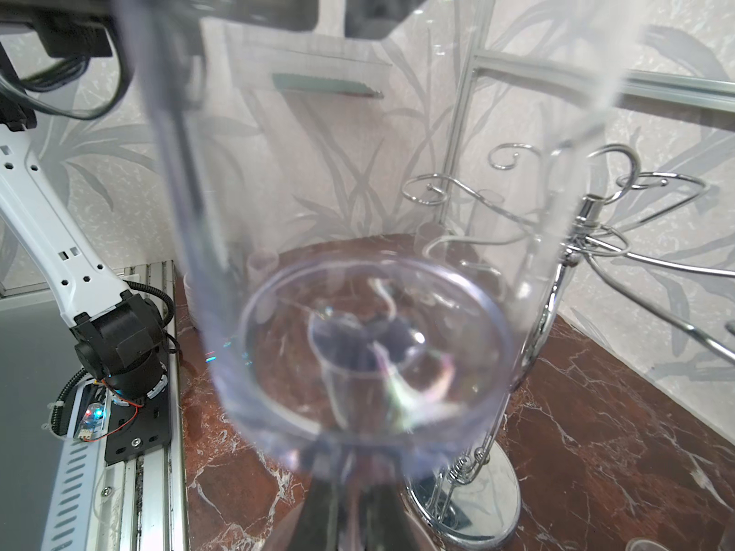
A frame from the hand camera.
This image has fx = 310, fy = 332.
| lens-to-spot at (597, 416) distance | 19.4 in. |
| the spot at (74, 491) camera distance | 13.0 in. |
| range to the spot at (685, 345) | 21.4 in. |
| the spot at (39, 297) distance from viewpoint | 21.6 in. |
